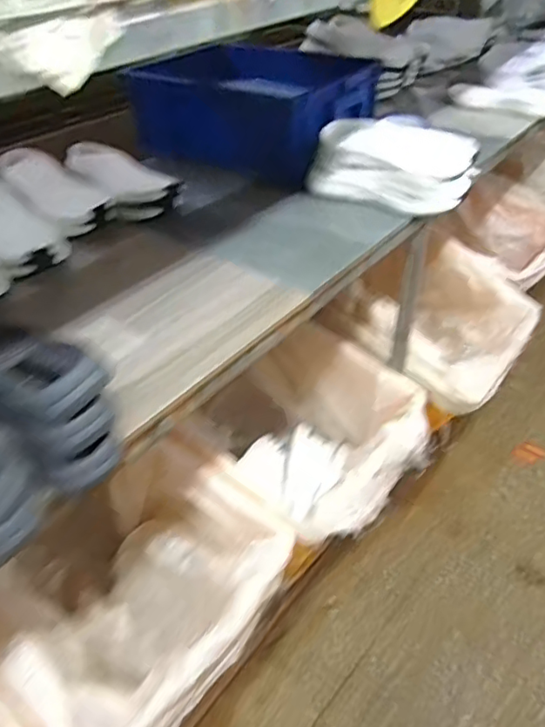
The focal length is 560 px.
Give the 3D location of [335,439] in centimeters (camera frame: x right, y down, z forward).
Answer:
(17.0, 20.5, 151.2)

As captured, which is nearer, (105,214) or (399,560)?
(105,214)

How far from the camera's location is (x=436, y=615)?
55.82 inches

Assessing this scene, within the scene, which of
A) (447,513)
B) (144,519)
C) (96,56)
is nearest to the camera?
(96,56)

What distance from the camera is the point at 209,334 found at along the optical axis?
0.763 metres

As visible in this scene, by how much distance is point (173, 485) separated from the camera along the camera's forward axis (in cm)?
109.0

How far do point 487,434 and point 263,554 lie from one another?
3.870 ft

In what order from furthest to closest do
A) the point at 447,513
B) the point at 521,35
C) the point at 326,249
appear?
1. the point at 521,35
2. the point at 447,513
3. the point at 326,249

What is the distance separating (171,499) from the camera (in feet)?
3.634

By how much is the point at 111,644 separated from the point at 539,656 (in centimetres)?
98.6

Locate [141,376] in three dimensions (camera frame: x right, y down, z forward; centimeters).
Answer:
(-16.2, 1.6, 69.7)

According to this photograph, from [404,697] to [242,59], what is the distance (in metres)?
1.609

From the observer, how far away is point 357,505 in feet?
3.548

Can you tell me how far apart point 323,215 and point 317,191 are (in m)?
0.063

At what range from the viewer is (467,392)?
4.508 feet

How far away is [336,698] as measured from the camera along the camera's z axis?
127.6 centimetres

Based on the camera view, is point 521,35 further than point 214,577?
Yes

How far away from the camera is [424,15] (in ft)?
6.779

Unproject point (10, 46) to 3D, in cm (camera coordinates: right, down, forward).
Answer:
(-17.3, -20.9, 37.1)

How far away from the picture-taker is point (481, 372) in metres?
1.377

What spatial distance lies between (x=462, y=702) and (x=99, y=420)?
116.6 cm

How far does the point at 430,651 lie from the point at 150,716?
80.5 centimetres

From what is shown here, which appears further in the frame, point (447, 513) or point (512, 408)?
point (512, 408)
